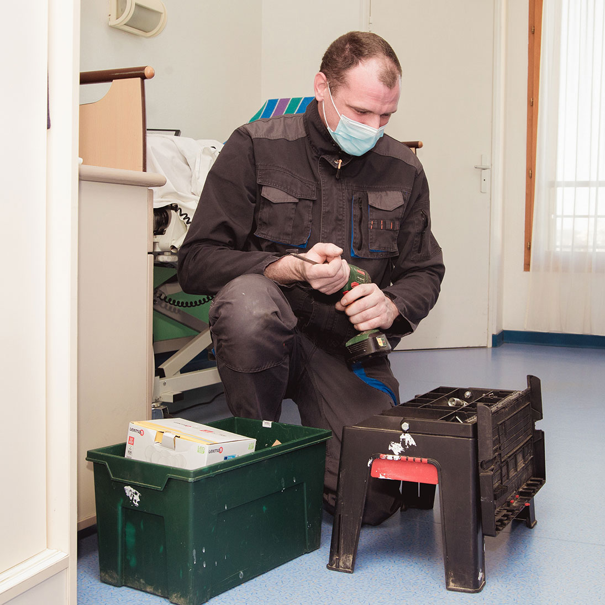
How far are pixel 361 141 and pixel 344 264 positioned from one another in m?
0.38

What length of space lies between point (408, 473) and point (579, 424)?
1439 millimetres

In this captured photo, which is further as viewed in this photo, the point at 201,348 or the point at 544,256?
the point at 544,256

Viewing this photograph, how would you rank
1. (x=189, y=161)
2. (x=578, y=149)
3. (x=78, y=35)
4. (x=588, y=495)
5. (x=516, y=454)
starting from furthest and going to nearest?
(x=578, y=149) → (x=189, y=161) → (x=588, y=495) → (x=516, y=454) → (x=78, y=35)

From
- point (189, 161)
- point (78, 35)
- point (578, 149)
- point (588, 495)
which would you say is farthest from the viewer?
point (578, 149)

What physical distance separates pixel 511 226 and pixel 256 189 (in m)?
3.59

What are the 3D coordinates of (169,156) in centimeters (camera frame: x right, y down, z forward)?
(-48, -53, 236)

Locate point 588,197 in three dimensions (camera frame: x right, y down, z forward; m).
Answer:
(1.89, -0.70, 4.35)

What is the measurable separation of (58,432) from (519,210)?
4.39m

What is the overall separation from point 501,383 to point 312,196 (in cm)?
181

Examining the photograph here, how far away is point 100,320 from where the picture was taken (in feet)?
4.25

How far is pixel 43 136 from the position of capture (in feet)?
2.88

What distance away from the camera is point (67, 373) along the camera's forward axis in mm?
910

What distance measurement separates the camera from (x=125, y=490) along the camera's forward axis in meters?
1.08

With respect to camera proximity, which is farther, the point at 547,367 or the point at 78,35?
the point at 547,367

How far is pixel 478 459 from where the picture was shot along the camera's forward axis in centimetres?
108

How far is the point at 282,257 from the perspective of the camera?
4.84ft

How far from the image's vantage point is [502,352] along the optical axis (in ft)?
14.0

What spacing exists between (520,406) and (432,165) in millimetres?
3132

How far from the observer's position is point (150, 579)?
1073 mm

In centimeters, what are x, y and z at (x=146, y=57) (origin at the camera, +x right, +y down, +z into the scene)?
(-74, -115, 309)

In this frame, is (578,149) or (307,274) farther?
(578,149)

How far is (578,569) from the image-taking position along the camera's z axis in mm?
1181
